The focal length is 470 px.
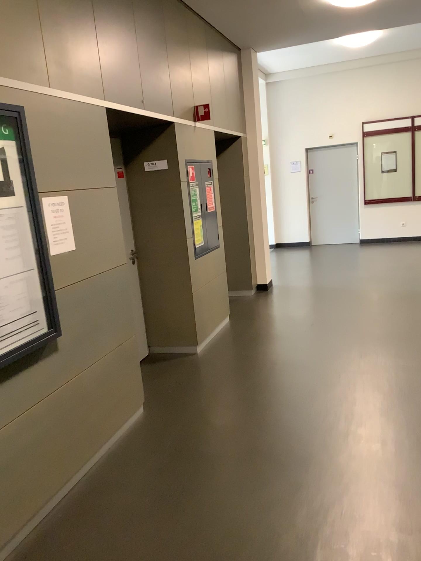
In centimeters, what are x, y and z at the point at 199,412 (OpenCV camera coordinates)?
(-7, 96, 324)

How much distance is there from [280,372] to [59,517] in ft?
6.56

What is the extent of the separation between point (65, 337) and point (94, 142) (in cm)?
118

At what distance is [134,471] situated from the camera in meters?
2.63

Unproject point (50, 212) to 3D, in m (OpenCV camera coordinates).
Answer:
(-0.82, -0.32, 2.40)

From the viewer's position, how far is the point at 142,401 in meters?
3.42

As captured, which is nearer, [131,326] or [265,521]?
[265,521]

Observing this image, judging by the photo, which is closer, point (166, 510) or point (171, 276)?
point (166, 510)

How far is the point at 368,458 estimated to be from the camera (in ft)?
8.38

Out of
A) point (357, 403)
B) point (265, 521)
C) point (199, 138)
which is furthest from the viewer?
point (199, 138)

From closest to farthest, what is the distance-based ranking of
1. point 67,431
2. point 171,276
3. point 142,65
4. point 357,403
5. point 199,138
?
point 67,431, point 357,403, point 142,65, point 171,276, point 199,138

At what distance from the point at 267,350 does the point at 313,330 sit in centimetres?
65

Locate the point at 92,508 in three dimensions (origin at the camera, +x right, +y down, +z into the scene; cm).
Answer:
(-59, 118, 236)

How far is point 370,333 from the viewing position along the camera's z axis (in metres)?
4.45

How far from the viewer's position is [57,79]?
8.13 feet

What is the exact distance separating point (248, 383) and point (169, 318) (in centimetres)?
108

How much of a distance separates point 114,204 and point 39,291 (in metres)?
0.98

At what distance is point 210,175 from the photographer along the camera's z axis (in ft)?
16.1

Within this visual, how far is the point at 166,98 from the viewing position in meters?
3.82

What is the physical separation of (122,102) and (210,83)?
6.94 feet

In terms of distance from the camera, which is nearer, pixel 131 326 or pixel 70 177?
pixel 70 177

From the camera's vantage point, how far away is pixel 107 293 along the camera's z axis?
295 cm

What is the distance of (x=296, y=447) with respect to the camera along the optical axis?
2.72m
